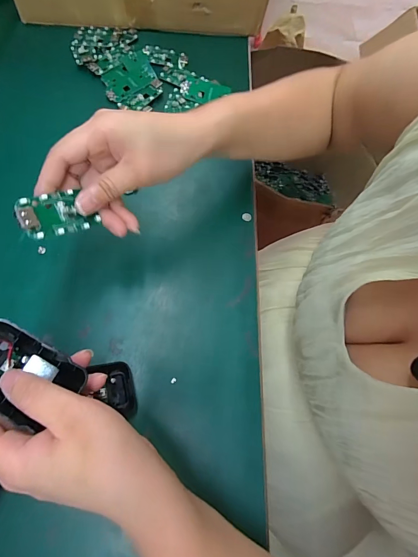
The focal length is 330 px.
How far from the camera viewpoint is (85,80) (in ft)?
1.333

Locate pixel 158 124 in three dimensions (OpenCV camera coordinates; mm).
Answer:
(-37, -108, 218)

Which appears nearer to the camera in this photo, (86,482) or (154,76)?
(86,482)

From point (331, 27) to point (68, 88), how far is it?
1.984 m

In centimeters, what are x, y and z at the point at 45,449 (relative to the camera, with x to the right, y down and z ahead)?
(-8.6, 8.7, 16.7)

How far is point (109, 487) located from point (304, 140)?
311 millimetres

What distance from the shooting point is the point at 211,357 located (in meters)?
0.315

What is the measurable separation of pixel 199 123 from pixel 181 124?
0.013m

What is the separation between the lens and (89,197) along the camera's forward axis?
8.84 inches

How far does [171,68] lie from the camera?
0.430m

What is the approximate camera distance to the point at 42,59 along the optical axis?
0.413m

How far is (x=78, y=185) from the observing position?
0.237m

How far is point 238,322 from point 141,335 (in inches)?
3.68

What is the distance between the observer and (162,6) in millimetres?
423

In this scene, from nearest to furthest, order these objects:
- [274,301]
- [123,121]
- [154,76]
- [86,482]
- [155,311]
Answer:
[86,482] → [123,121] → [155,311] → [274,301] → [154,76]

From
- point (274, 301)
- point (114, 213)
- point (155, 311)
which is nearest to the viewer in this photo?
point (114, 213)

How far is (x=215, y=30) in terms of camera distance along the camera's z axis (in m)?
0.458

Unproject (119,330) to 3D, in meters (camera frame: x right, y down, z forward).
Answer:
(-0.088, 0.048, 0.305)

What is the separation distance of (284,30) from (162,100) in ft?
3.044

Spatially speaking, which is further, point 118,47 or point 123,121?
point 118,47

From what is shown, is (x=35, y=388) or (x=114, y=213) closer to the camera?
(x=35, y=388)

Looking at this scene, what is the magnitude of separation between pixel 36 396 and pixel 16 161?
0.310 m

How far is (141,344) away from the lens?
0.303 metres
